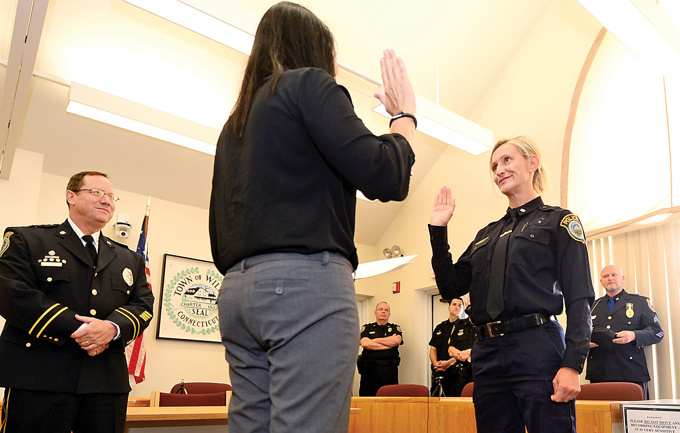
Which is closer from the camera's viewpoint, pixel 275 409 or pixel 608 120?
pixel 275 409

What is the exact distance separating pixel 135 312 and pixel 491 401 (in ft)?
4.83

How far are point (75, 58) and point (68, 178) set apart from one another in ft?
4.71

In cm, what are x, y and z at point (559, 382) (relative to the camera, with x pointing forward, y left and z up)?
(156, -62, -47)

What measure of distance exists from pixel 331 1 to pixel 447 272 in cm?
422

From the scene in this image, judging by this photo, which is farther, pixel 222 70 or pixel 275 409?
pixel 222 70

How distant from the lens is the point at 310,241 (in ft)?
3.00

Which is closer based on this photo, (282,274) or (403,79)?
(282,274)

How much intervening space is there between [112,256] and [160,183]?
4.10 metres

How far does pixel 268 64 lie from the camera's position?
1.13 metres

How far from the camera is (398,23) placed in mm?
5848

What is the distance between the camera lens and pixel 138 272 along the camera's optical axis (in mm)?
2480

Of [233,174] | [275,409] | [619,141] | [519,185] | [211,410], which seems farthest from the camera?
[619,141]

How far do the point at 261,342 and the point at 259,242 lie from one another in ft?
0.54

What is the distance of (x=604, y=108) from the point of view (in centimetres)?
551

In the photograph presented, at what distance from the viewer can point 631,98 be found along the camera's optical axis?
533 centimetres

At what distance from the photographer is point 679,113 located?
489cm

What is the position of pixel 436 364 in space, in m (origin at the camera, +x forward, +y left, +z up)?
(6.11, -1.07, -1.64)

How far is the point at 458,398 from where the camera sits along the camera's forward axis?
3209 millimetres

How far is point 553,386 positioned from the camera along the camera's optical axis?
1597 millimetres

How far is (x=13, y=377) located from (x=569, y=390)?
1.79m

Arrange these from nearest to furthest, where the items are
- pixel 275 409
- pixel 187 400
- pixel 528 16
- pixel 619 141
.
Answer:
pixel 275 409, pixel 187 400, pixel 619 141, pixel 528 16

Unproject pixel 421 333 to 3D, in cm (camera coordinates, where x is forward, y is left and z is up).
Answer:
(719, -106, -153)
